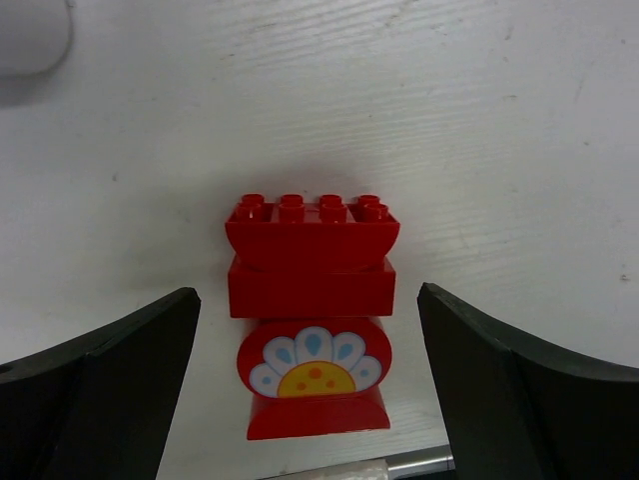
Could you estimate how far the point at [289, 375] is from the camera? Give it in centimetres. Tell me briefly.
=> It's 16.2 cm away.
From the camera's point of view, which is nearer: the point at [205, 322] or the point at [425, 285]? Tell me briefly.
=> It's the point at [425, 285].
Camera distance of the point at [203, 225]? Give it in centimetres. Tell me briefly.
=> Maybe 17.2 cm.
Please report the distance between the lens and the point at [152, 362]. Give it in centimetres. Tell me briefly.
=> It's roughly 10.9 cm from the lens.
Find the distance between the point at [174, 257] and the camera. Give it in centimetres. Tell me briefly.
=> Estimated at 17.5 cm.
